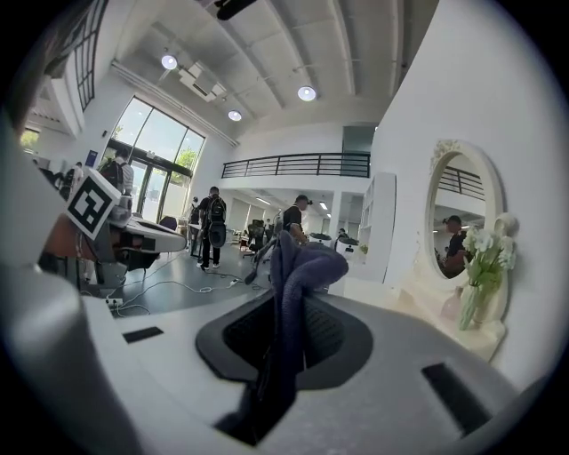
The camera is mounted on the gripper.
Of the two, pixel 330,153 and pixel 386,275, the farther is pixel 330,153.
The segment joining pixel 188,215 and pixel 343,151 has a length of 5.93 m.
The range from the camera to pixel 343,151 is 3.86 m.
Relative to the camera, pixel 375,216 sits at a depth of 1.34 m.
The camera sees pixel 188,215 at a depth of 4.35 m.
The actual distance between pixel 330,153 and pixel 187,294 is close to 4.91 m.
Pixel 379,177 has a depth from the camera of 1.37 m.
